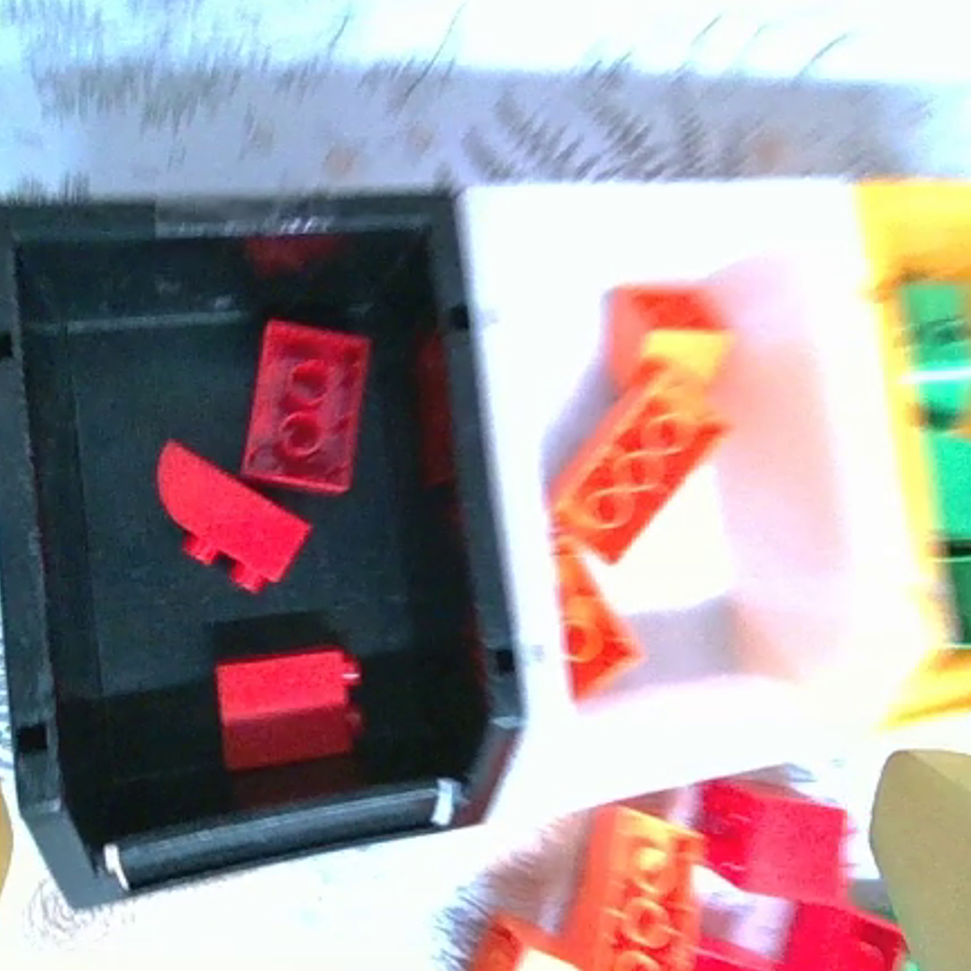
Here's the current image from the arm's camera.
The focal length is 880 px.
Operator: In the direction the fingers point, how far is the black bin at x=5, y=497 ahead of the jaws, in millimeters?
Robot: 105 millimeters
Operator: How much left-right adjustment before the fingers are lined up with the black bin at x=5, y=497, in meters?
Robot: Left 0.097 meters
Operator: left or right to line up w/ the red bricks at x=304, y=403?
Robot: Left
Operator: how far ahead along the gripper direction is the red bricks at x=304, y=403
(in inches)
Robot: 7.3 inches
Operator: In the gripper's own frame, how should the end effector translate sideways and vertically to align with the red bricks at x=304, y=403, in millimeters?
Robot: Left 39 millimeters; down 26 millimeters
